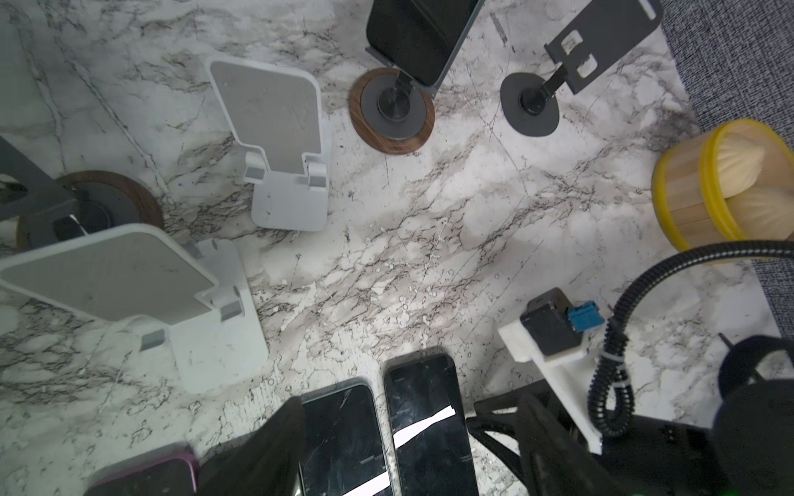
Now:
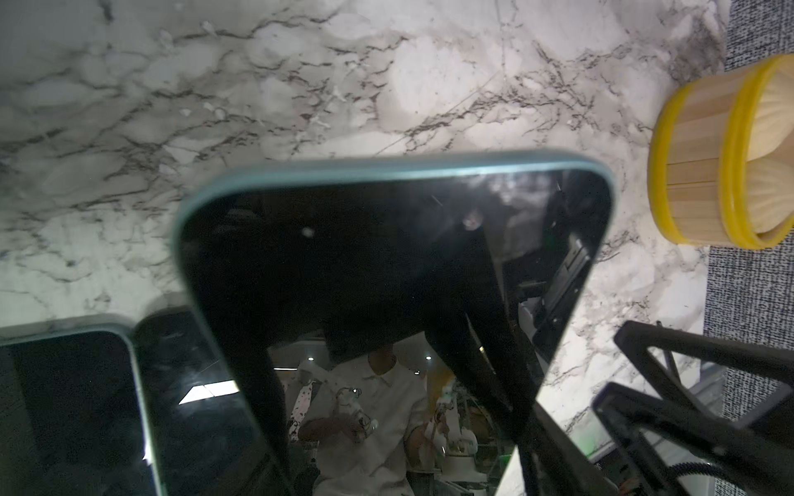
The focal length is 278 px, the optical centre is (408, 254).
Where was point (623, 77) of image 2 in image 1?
[611, 166]
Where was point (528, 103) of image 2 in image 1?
[548, 206]
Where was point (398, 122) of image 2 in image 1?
[473, 243]
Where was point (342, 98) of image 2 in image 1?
[443, 240]
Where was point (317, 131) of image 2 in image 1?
[434, 260]
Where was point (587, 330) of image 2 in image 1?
[647, 350]
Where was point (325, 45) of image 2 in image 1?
[431, 218]
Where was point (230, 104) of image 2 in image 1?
[394, 260]
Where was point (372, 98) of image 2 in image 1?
[457, 235]
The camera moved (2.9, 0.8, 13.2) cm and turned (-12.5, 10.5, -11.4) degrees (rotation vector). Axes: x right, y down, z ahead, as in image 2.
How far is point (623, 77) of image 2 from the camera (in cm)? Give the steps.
In image 1: (611, 166)
Lens distortion: small, but non-square pixels can throw off triangulation
Estimated depth ~ 25.1 cm
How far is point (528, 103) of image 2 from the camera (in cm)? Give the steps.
In image 1: (548, 206)
Lens distortion: small, but non-square pixels can throw off triangulation
Estimated depth ~ 21.2 cm
